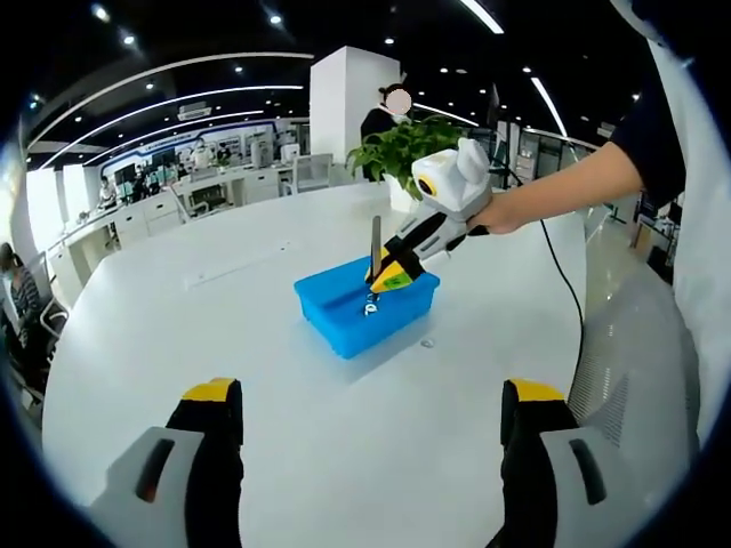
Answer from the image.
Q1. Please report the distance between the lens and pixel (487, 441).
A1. 17.0 cm

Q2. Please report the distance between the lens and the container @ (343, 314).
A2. 33.4 cm

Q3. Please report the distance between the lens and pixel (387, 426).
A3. 19.4 cm

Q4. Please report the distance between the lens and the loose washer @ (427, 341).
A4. 29.3 cm

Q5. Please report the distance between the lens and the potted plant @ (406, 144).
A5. 65.8 cm

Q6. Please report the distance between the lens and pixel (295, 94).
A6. 429.5 cm

